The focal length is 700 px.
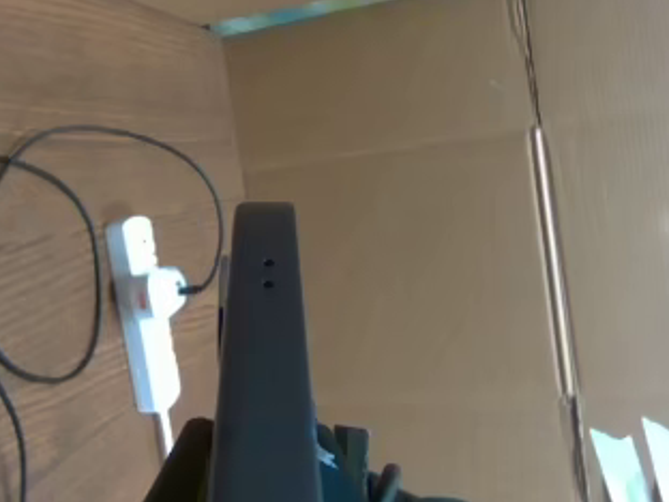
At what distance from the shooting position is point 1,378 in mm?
547

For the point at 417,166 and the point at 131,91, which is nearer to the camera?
the point at 131,91

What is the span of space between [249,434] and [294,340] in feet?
0.056

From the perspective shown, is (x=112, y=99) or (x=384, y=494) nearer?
(x=384, y=494)

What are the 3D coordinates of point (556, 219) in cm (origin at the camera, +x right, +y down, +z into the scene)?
(30.5, -4.5, 99.9)

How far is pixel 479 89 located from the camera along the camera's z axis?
0.995m

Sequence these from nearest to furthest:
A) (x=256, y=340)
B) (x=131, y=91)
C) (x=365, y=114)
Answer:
1. (x=256, y=340)
2. (x=131, y=91)
3. (x=365, y=114)

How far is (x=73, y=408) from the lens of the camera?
2.074ft

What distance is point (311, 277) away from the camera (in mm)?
1095

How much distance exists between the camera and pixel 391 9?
100.3 centimetres

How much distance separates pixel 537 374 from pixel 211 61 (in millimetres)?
659

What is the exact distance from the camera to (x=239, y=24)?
101.5 cm

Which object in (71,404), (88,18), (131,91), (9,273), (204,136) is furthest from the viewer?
(204,136)

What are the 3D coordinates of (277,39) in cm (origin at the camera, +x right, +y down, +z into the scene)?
(-8.8, -32.4, 104.9)

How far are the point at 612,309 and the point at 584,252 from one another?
8.7 centimetres

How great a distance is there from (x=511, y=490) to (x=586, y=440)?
13.1 centimetres

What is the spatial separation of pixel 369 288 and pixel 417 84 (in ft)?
1.019

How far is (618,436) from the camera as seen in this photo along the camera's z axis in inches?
40.28

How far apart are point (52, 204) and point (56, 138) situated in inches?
2.66

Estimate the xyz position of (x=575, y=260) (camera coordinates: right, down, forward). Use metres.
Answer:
(0.331, 0.012, 1.001)

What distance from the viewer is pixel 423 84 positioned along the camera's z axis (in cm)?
101.1

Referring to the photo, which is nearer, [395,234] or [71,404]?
[71,404]

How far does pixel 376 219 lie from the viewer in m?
1.056
